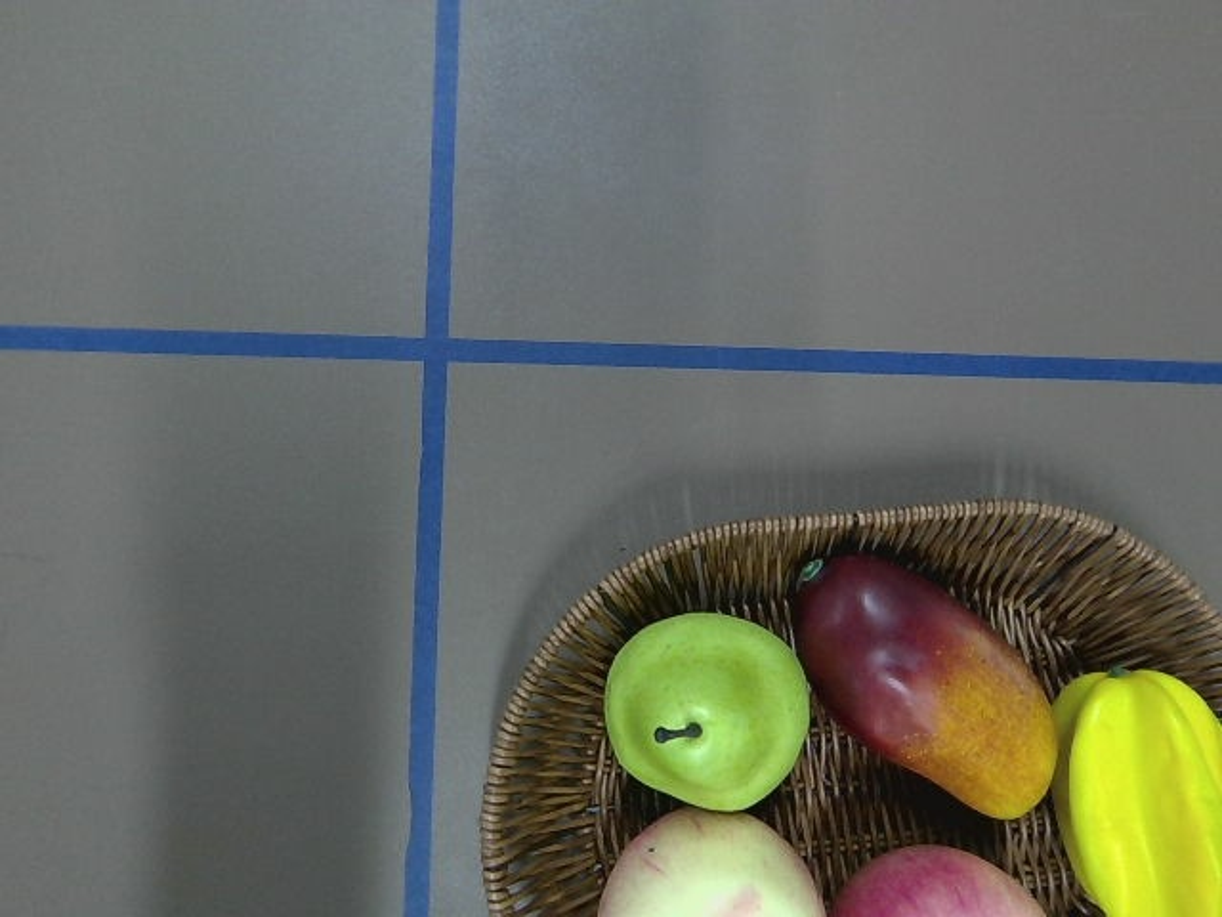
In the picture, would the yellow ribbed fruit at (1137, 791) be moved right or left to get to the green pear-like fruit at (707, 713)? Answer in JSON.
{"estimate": "left"}
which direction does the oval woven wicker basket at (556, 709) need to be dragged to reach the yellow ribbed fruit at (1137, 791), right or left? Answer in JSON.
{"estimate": "right"}
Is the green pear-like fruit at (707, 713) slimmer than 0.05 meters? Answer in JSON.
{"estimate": false}
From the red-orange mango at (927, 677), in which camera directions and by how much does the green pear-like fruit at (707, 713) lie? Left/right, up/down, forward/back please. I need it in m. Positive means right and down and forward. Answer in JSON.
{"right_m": -0.079, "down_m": 0.009, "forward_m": -0.012}
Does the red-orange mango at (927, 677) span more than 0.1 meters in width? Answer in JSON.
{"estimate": false}
